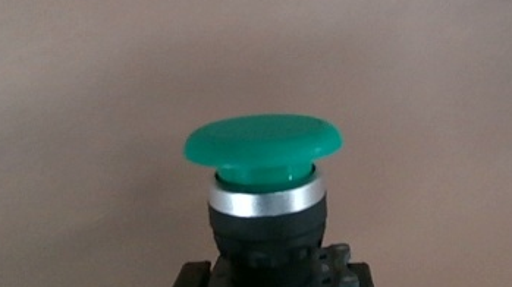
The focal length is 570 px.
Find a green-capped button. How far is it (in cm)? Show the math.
Location: (258, 153)
Opposite edges: (185, 153), (332, 153)
Size in the image = 332 - 185 = 147 px
Physical size ~ 3.6 cm
Depth = focal length * physical size / size in the image = 570 * 3.6 / 147 = 14.0 cm
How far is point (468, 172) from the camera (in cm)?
32.1
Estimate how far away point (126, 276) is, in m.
0.326
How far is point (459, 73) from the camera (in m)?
0.312
